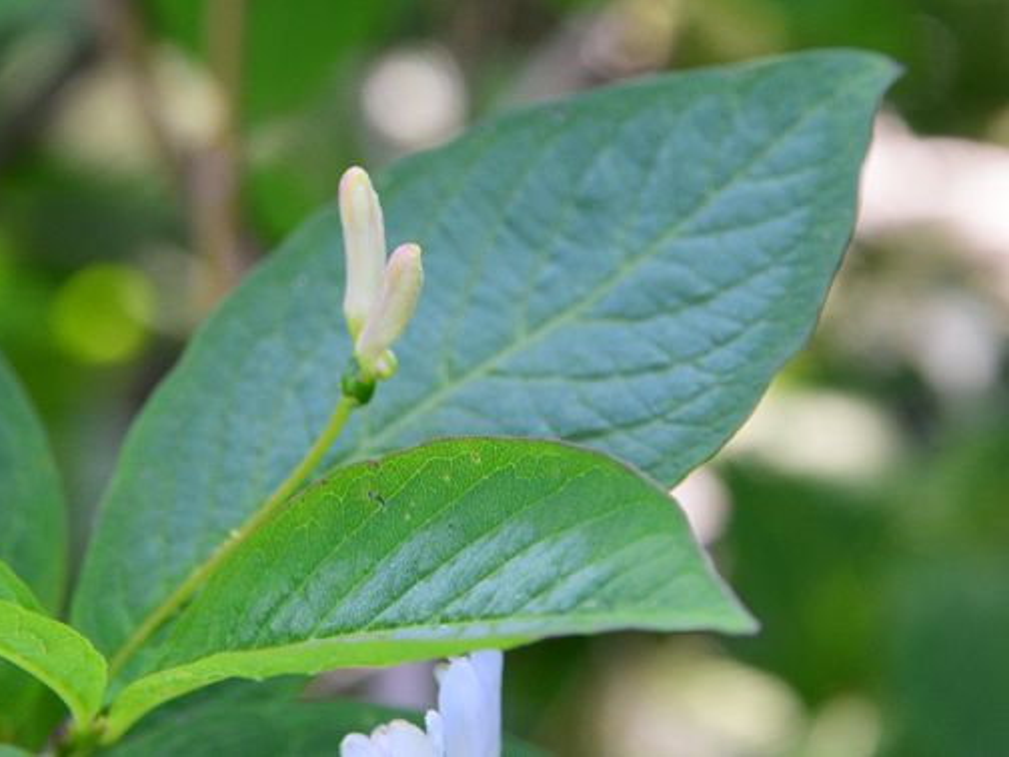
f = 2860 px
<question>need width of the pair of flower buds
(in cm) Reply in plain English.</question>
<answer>Something like 0.5 cm.</answer>
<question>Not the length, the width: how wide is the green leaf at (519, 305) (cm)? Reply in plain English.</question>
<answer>Just about 2.6 cm.</answer>
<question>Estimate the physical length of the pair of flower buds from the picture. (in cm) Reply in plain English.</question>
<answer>I'd say 1.4 cm.</answer>
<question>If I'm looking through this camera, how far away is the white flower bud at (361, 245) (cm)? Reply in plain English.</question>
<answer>It's about 17.8 cm away.</answer>
